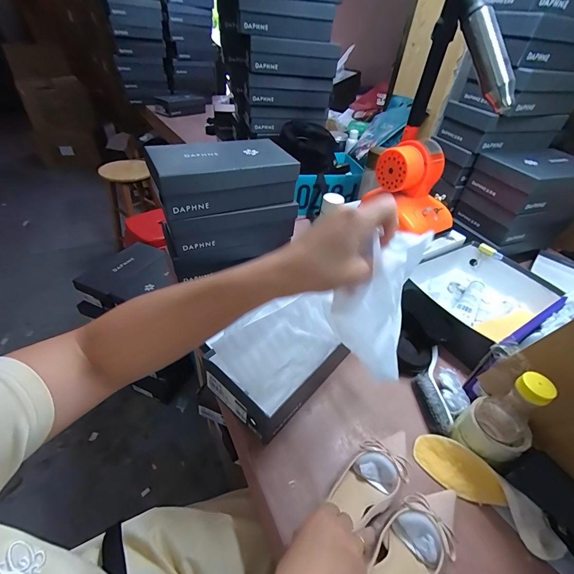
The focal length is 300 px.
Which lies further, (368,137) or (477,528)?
(368,137)

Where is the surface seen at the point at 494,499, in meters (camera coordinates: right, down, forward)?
(0.306, 0.314, 0.449)

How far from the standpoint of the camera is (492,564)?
0.406 m

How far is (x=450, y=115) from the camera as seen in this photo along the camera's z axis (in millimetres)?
919

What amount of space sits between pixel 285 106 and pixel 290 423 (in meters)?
1.085

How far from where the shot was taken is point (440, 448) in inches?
19.61

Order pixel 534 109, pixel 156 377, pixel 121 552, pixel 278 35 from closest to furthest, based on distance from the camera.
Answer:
pixel 121 552, pixel 534 109, pixel 278 35, pixel 156 377

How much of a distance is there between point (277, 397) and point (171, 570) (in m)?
0.261

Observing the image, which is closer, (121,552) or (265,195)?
(121,552)

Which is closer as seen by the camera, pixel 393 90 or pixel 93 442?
pixel 93 442

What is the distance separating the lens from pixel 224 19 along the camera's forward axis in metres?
1.195

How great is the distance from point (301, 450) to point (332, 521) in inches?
8.28

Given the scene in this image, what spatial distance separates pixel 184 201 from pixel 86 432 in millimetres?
981

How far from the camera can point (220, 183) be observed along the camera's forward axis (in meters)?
0.613

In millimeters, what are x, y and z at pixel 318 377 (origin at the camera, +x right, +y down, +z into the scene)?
(59, 172, 580)

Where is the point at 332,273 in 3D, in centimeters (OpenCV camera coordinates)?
(3.7, -1.1, 25.0)

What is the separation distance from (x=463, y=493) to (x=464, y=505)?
0.016 metres

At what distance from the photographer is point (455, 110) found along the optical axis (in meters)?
0.897

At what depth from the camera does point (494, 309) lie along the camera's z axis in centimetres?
77.6

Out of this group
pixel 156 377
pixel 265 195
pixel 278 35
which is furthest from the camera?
pixel 156 377

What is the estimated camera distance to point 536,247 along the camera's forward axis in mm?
924

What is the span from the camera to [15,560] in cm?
19.1

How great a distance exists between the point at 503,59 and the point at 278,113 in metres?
0.737
